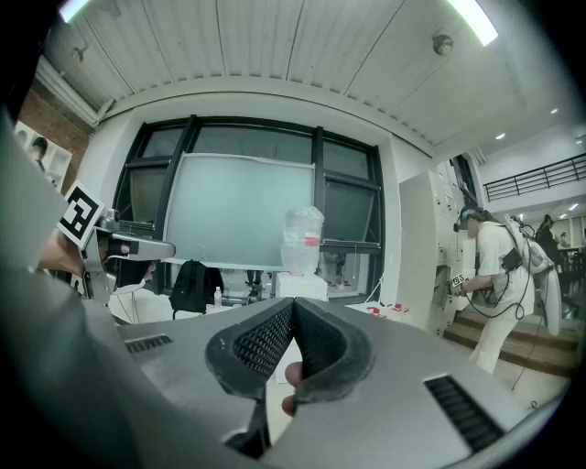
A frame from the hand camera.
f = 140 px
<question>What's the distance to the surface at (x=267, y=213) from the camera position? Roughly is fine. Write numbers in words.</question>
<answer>one hundred forty-five centimetres</answer>
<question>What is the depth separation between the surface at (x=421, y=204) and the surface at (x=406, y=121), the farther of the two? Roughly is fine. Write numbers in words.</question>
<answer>thirty centimetres</answer>
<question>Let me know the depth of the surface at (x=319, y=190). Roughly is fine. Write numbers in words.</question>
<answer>one hundred fifty centimetres</answer>
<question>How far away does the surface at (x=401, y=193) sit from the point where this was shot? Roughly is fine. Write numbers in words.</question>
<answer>one hundred thirty-seven centimetres</answer>
